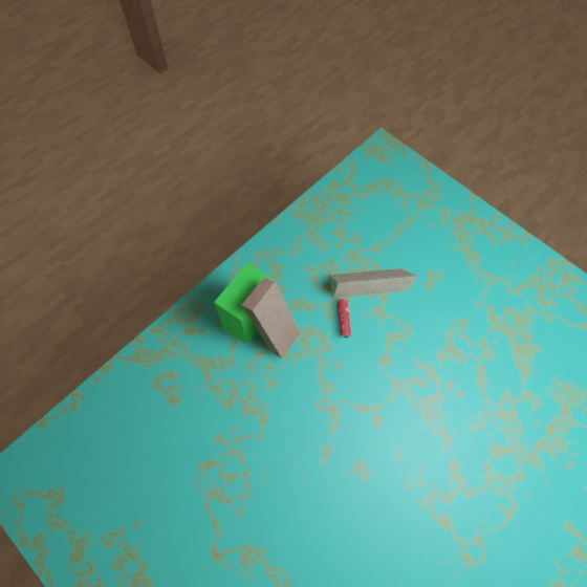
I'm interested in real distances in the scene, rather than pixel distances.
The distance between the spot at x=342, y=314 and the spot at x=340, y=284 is 2 inches.
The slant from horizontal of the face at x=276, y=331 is 70°.
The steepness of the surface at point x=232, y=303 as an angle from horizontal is 0°.
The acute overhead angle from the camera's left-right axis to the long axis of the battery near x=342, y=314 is 87°.
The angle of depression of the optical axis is 67°.
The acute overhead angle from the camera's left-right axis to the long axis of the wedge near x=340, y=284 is 7°.
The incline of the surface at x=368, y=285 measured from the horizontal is 89°.
